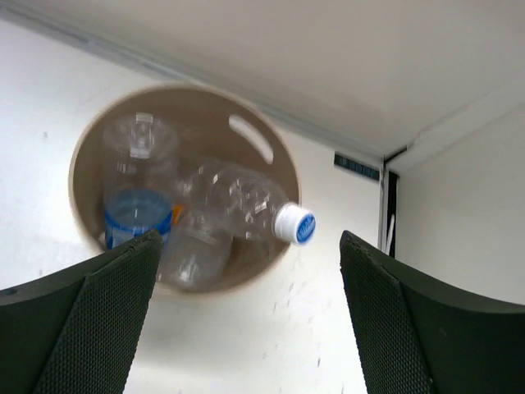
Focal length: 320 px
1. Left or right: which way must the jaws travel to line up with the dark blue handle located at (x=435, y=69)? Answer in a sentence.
I don't see any dark blue handle in this image.
2. Would a 0.05 m advance of the TCP along its approach vector fall short of the blue label located at (x=139, y=214)?
Yes.
3. Point to a white cap.
(x=294, y=223)
